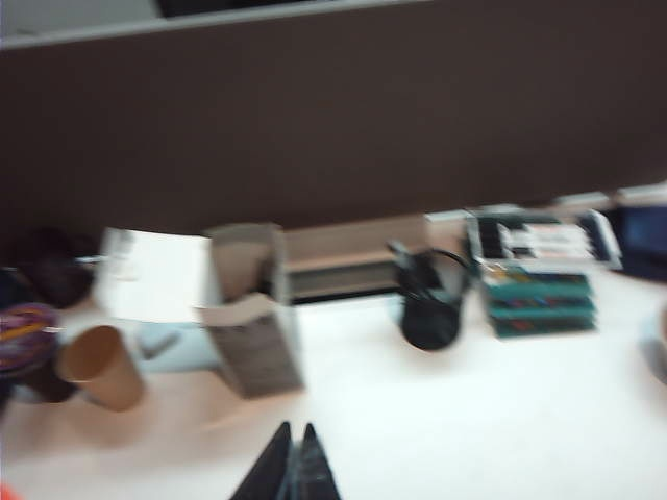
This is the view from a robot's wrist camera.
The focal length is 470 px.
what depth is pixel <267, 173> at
66.5 centimeters
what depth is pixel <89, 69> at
54.5 centimeters
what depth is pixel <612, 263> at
59.6 centimeters
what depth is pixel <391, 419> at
55.2 centimeters
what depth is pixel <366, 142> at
64.5 centimeters
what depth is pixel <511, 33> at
55.4 centimeters
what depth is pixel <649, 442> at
50.7 centimeters
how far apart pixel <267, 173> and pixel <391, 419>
36.4 centimeters
